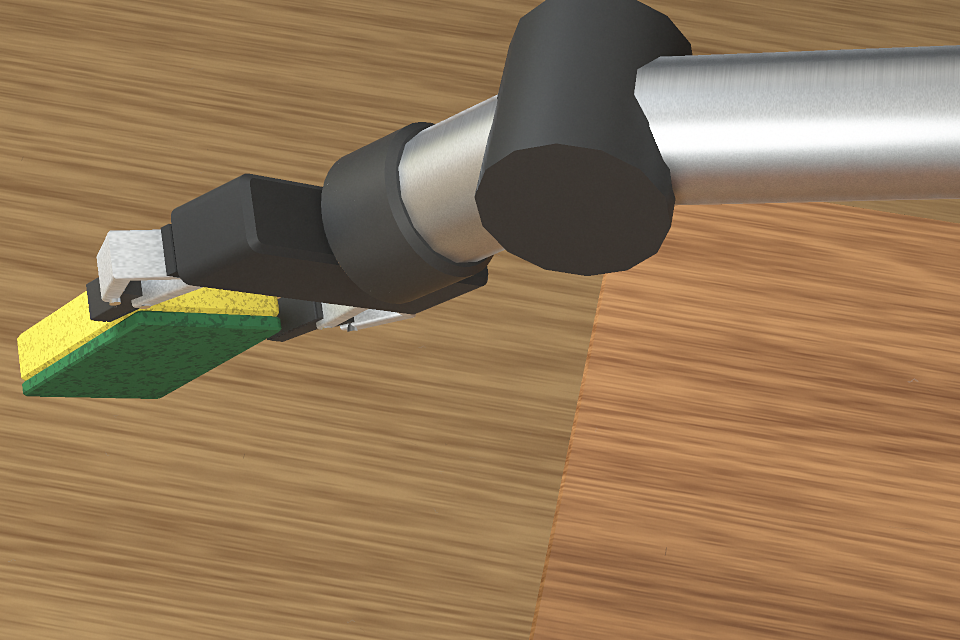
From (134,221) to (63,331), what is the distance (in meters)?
1.256

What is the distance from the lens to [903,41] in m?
2.420

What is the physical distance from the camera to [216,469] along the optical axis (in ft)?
6.819

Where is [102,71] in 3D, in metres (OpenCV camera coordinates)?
(-0.373, -0.246, 2.366)

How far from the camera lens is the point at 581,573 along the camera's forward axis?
43.39 inches

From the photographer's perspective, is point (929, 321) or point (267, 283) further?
point (929, 321)

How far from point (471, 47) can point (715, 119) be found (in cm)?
159.2

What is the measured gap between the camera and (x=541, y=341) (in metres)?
2.173

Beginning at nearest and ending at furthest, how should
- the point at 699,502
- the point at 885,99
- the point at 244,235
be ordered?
the point at 885,99 → the point at 244,235 → the point at 699,502

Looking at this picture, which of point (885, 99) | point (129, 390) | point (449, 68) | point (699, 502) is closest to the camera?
point (885, 99)

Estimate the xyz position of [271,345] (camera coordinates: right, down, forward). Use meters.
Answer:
(-0.188, 0.023, 2.163)

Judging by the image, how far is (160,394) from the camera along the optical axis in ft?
3.504

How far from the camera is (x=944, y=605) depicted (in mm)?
1096

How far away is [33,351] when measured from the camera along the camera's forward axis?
3.368 feet

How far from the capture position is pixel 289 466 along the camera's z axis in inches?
81.97

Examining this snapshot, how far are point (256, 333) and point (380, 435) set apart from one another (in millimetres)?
1113

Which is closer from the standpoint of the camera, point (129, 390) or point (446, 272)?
point (446, 272)

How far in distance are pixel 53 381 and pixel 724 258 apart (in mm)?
371

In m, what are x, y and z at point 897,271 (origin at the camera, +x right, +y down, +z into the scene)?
(0.212, -0.025, 1.218)

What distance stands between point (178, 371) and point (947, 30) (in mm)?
1554

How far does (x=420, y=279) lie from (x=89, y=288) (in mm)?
149

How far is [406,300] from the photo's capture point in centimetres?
92.1

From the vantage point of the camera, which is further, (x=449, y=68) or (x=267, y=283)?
(x=449, y=68)
